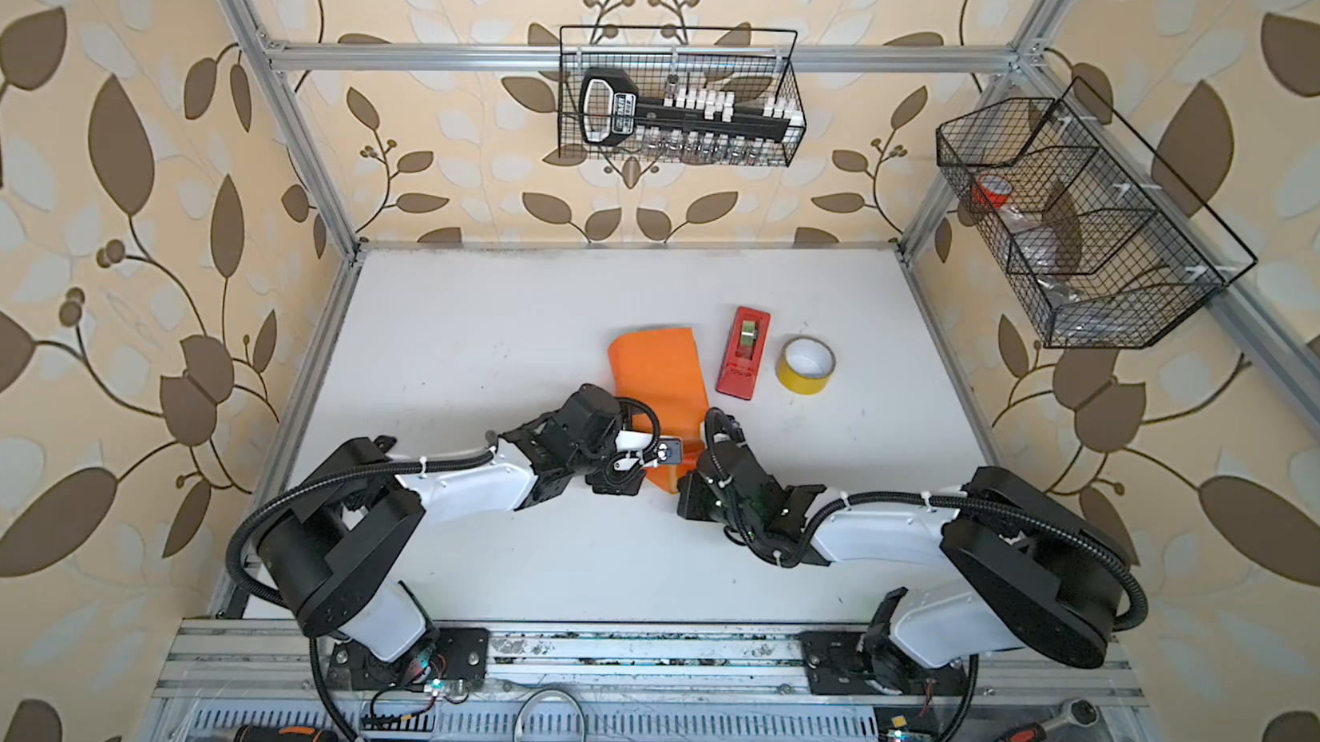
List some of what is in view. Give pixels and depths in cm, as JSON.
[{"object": "red handled ratchet wrench", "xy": [1082, 714], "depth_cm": 70.6}, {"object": "metal ring", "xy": [537, 692], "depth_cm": 69.1}, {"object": "red capped item in basket", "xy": [989, 188], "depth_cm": 89.1}]
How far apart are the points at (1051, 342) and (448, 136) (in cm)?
94.6
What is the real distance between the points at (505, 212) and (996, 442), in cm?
98.5
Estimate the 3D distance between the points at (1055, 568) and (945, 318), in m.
0.804
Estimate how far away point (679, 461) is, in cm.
74.5
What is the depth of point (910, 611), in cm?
62.5
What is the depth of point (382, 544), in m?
0.441
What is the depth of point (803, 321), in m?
1.104
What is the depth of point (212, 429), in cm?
84.9
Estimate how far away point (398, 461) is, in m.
0.508
